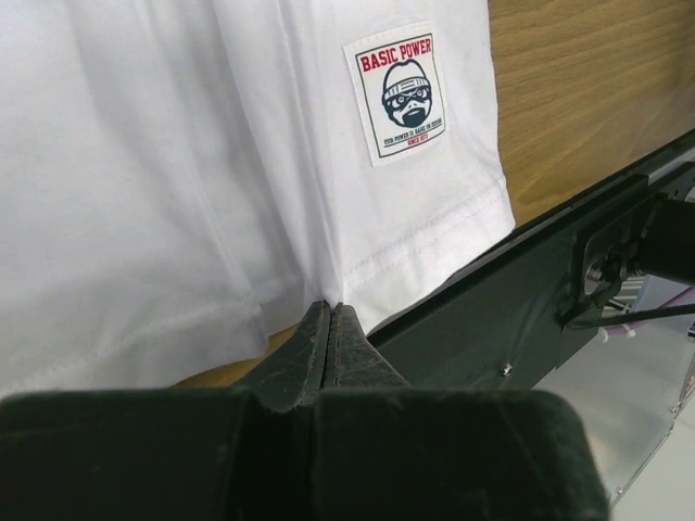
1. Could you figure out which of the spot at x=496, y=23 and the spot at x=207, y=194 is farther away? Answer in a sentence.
Of the spot at x=496, y=23 and the spot at x=207, y=194, the one sitting further away is the spot at x=496, y=23.
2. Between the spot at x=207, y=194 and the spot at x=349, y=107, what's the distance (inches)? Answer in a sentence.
From the spot at x=207, y=194 to the spot at x=349, y=107 it is 2.4 inches.
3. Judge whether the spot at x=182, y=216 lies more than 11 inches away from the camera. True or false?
False.
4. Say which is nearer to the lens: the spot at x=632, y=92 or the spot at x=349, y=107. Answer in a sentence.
Looking at the spot at x=632, y=92 and the spot at x=349, y=107, what sits nearer the lens is the spot at x=349, y=107.
